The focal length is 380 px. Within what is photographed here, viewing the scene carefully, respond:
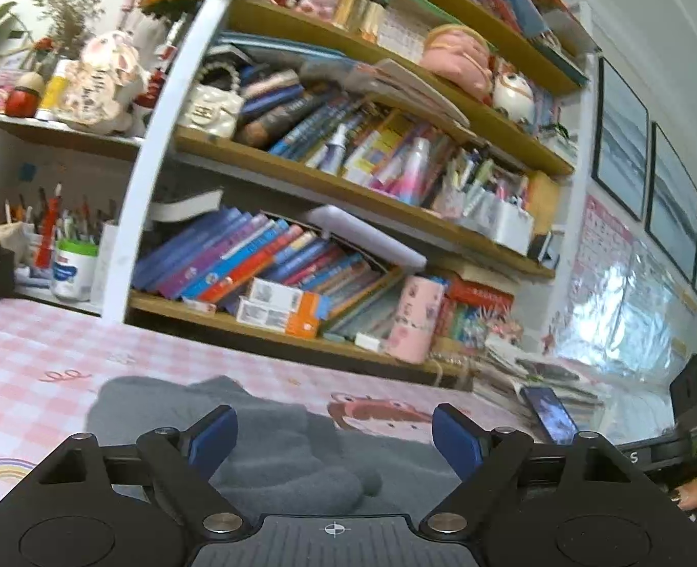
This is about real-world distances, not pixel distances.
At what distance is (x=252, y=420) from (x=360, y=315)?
55.3 cm

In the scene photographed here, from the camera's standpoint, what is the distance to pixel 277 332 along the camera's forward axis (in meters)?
0.653

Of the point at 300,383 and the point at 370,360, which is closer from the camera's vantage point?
the point at 300,383

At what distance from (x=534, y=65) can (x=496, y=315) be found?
707 millimetres

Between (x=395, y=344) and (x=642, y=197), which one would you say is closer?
(x=395, y=344)

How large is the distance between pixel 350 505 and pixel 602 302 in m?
1.708

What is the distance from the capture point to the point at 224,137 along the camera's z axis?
0.586 m

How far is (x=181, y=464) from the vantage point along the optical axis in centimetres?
7.0

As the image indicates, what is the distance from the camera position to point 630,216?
147.7 cm

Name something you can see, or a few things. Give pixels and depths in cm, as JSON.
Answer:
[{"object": "phone", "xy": [551, 416], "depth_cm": 56.0}, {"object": "pink cup", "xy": [413, 323], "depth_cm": 72.9}, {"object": "pen pot", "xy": [75, 272], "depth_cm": 54.2}, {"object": "crowded bookshelf", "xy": [336, 251], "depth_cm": 74.6}]

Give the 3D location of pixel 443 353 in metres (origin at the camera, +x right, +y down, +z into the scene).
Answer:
(0.223, 0.162, 0.863)

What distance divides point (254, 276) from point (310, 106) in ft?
1.140

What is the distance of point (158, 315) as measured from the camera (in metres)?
0.614

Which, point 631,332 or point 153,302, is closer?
point 153,302

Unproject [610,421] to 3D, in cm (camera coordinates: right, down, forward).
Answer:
(51.5, 25.3, 58.0)

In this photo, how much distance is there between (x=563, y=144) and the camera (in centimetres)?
85.7

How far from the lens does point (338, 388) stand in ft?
1.862

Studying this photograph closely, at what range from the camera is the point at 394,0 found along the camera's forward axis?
0.704 metres
